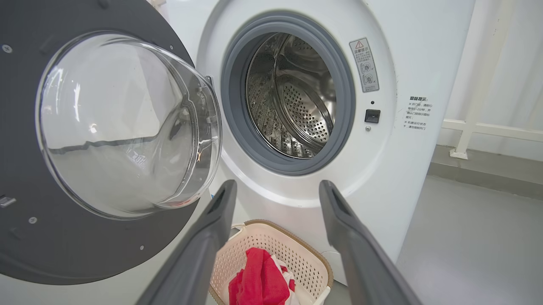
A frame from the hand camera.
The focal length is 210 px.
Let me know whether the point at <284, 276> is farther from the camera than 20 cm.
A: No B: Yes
B
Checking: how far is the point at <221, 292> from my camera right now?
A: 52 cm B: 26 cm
A
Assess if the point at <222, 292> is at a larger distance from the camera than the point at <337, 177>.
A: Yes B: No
A
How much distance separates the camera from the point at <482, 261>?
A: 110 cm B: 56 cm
B
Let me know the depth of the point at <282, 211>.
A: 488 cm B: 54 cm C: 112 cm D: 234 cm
B
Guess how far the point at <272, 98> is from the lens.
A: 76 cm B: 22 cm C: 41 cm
A
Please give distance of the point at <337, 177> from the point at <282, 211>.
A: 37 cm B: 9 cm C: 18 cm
C
